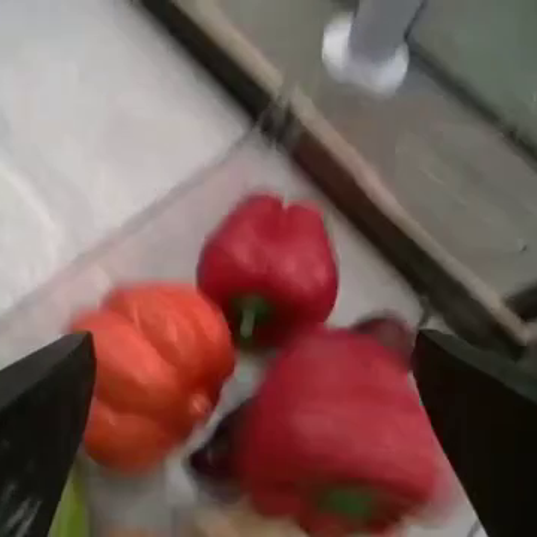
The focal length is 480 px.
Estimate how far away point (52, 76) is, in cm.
32.1
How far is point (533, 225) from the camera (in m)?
0.374
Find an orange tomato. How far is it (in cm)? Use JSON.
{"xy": [152, 366], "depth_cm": 18.6}
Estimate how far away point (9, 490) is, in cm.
7.1
